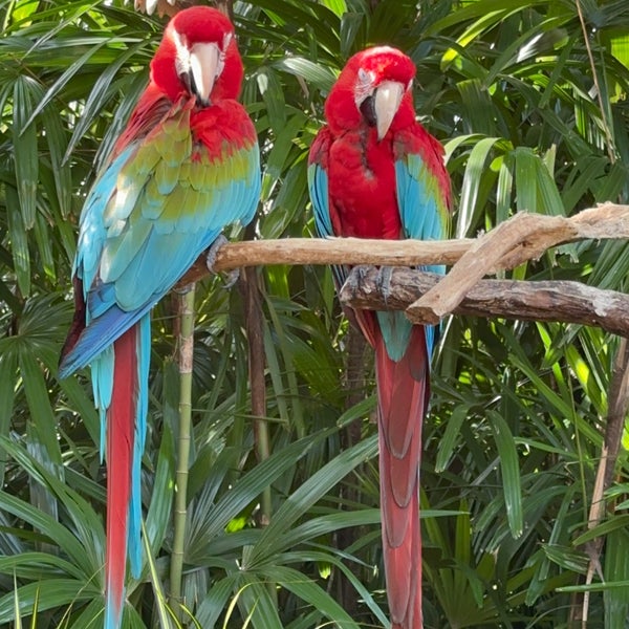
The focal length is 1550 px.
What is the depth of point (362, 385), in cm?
255.5
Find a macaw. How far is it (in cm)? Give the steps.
Pixel: (155, 245)
Endpoints: (105, 627), (205, 6)
Size in pixels = sqrt((205 - 105)**2 + (627 - 6)**2) = 629 px
Physical size ~ 81.0 cm
Distance from the camera = focal length * physical size / size in pixels = 1550 * 81.0 / 629 = 199.6 cm
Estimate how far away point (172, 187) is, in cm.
201.4
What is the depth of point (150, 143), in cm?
200.5
